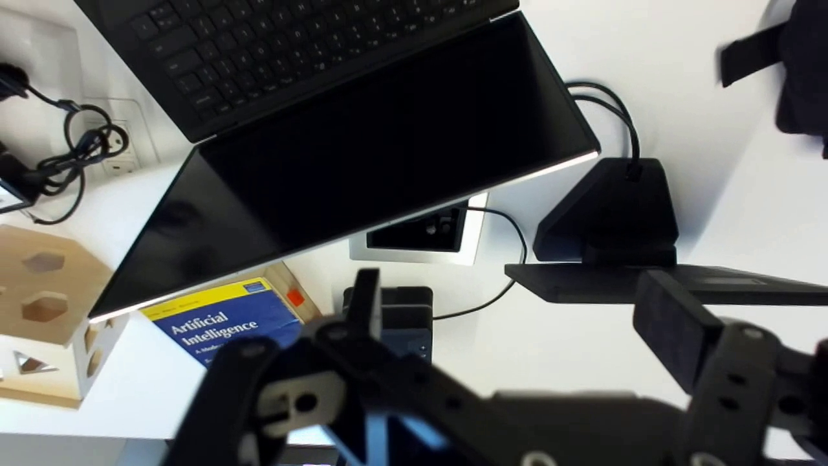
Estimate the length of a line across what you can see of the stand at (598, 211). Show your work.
Physical span ~ 13.7 cm
Opposite edges: (553, 210), (674, 213)
Span in pixels = sqrt((674 - 553)**2 + (213 - 210)**2) = 121 px
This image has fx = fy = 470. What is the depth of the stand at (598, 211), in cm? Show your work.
Depth = focal length * physical span / span in pixels = 470 * 13.7 / 121 = 53.2 cm
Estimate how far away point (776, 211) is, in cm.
56.4
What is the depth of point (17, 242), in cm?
53.9
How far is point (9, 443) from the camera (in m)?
1.108
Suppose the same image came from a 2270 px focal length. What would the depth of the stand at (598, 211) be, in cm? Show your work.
Depth = focal length * physical span / span in pixels = 2270 * 13.7 / 121 = 257.0 cm
